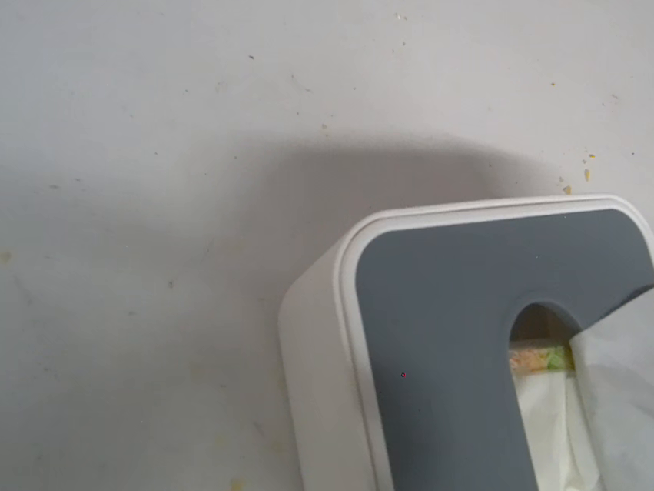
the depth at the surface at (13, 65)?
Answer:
Around 178 millimeters.
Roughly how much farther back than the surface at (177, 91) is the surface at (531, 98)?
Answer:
Approximately 60 millimeters.
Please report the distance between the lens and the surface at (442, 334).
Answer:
It's 134 millimeters away.
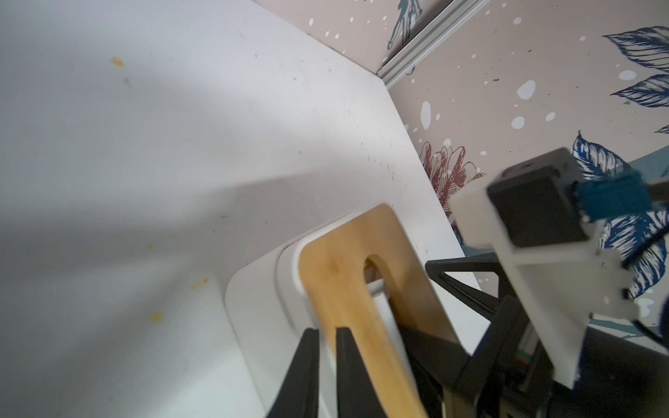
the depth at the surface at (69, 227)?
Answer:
Around 115 millimeters.
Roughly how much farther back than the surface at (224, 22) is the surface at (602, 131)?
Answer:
Approximately 186 millimeters.
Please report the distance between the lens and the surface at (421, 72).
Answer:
It's 621 millimeters away.
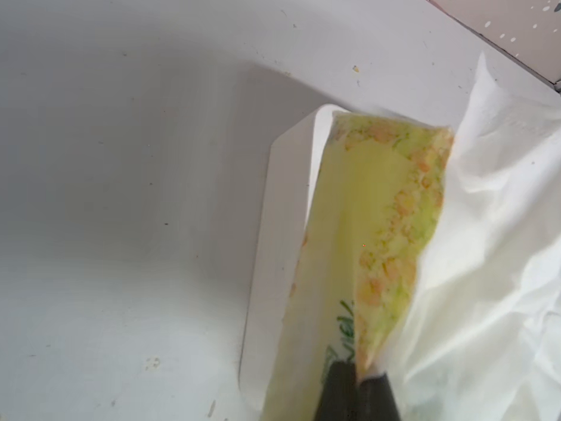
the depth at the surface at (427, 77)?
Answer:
Around 449 millimeters.
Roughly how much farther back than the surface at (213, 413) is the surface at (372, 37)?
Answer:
Approximately 152 millimeters.
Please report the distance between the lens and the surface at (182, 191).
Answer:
It's 273 millimeters away.
